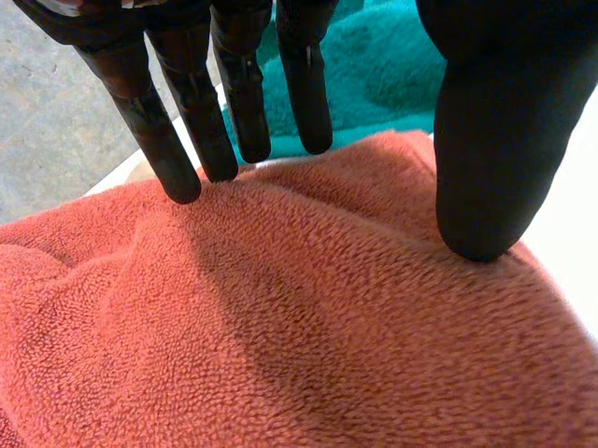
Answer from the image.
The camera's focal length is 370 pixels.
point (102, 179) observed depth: 57.9 cm
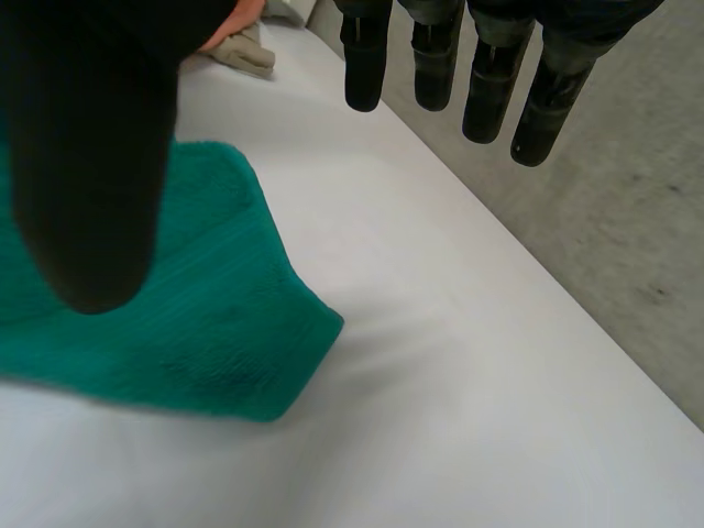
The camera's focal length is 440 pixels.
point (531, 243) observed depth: 59.9 cm
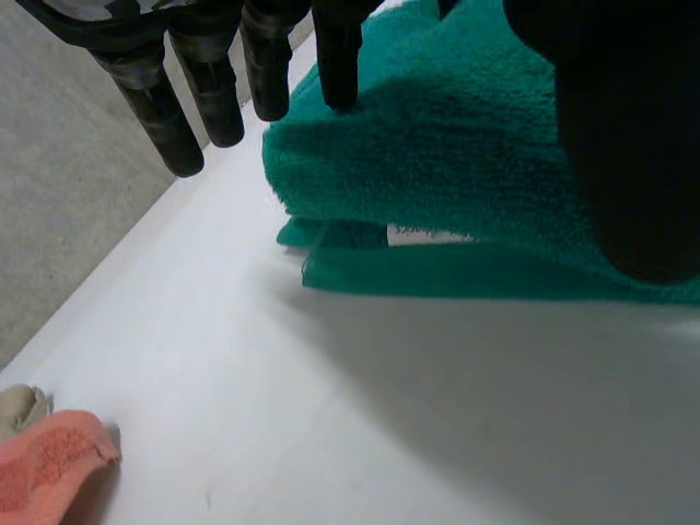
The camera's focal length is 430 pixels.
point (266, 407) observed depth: 17.6 cm
